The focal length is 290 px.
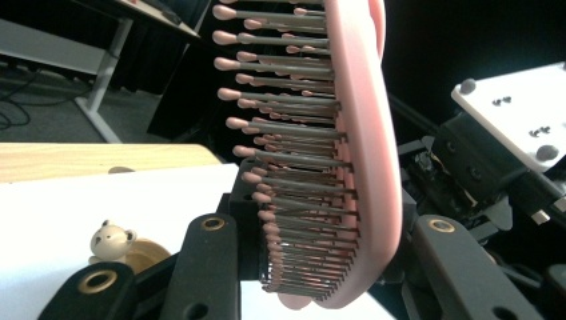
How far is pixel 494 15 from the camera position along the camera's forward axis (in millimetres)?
987

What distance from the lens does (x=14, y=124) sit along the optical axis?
4.172 ft

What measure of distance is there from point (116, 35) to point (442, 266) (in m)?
1.800

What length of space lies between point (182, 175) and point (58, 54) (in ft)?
4.439

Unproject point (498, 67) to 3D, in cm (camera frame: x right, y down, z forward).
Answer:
(75.3, -32.5, 100.4)

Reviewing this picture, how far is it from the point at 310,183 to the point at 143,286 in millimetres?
45

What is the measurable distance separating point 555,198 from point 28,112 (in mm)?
1850

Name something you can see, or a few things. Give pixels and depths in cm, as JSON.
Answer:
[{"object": "tiny bear", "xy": [111, 242], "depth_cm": 20.9}]

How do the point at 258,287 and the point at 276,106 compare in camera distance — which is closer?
the point at 276,106

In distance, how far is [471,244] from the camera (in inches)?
2.56

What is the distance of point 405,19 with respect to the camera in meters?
1.145

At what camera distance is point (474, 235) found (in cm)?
15.3

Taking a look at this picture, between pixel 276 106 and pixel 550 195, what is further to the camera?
pixel 550 195

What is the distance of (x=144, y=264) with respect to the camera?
0.251 metres

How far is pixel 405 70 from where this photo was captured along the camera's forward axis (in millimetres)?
1165

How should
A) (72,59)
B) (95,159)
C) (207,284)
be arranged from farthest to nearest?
(72,59) → (95,159) → (207,284)

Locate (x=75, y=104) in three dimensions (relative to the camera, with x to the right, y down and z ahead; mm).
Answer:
(-1182, -317, 1636)

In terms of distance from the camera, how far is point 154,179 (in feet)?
1.480
